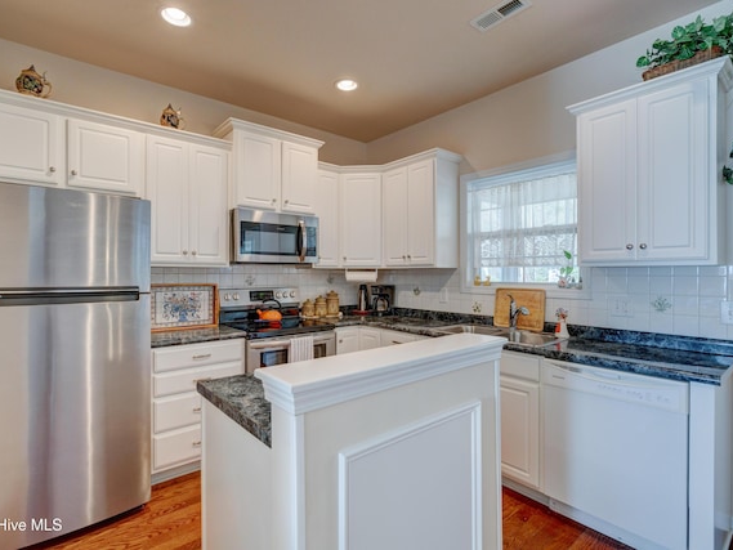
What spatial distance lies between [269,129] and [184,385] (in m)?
2.05

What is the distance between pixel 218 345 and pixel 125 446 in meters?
0.78

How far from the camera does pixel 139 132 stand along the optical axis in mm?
2557

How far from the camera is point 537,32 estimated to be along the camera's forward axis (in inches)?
92.3

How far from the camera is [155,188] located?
2.61 metres

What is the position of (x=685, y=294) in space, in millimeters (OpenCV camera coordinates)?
(1797, 110, 2199)

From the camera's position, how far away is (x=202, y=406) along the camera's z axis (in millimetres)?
1416

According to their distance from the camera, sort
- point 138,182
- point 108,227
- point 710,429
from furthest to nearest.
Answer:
point 138,182 → point 108,227 → point 710,429

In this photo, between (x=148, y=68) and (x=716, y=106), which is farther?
(x=148, y=68)

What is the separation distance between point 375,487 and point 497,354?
676mm

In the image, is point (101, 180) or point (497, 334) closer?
point (101, 180)

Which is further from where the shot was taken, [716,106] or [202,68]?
[202,68]

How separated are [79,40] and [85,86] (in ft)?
1.19

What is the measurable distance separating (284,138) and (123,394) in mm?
2211

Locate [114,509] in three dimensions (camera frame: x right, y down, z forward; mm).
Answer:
(-1417, 1314, 2099)

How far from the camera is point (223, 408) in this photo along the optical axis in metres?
1.23

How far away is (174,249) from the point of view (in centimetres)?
268

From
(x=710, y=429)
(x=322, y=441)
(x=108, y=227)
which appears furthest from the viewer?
(x=108, y=227)

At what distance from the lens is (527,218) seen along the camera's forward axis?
3.03 metres

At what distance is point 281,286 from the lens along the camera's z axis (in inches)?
143

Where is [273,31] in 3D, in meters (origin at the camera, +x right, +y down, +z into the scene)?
(-0.56, -1.47, 2.29)

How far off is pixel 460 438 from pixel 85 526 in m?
2.12

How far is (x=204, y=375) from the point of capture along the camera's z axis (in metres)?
2.60
